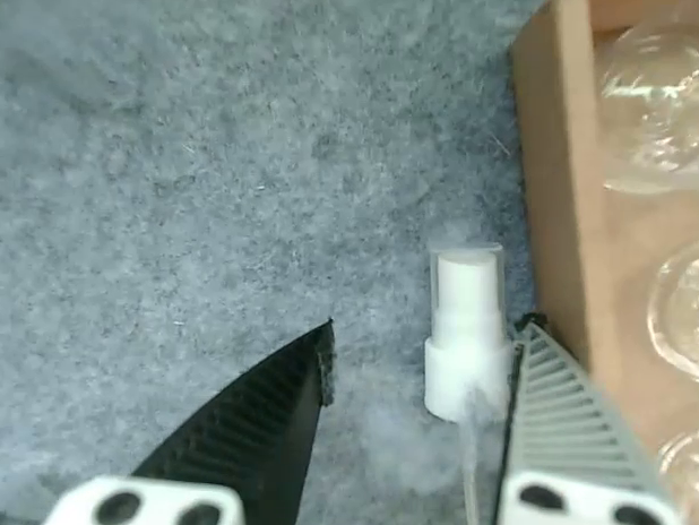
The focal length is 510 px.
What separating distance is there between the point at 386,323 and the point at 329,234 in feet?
0.093

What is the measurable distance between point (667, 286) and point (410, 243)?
0.212 ft

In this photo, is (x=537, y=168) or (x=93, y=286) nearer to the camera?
(x=537, y=168)

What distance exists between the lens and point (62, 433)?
15.2 centimetres

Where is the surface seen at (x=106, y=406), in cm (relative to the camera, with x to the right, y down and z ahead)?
(-7.1, 4.2, 14.9)

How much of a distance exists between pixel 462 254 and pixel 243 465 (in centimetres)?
6.7

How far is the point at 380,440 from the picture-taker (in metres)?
0.144

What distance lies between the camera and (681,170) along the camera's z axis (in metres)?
0.122

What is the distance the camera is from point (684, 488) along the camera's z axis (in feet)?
0.452

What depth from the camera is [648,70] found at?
0.118 metres

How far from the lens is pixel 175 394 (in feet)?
0.480

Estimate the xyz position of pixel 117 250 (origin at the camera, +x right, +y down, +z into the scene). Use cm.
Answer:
(-6.3, -0.3, 14.0)

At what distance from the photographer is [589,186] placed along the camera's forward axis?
0.087m

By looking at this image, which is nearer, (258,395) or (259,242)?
(258,395)

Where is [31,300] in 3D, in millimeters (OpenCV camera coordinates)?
(-90, 11, 145)

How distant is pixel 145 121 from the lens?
0.132 m

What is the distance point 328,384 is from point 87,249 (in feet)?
0.248

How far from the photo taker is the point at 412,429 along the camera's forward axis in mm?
143

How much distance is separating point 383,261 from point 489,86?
0.050 metres

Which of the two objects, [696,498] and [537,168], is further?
[696,498]

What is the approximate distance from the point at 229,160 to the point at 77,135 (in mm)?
41
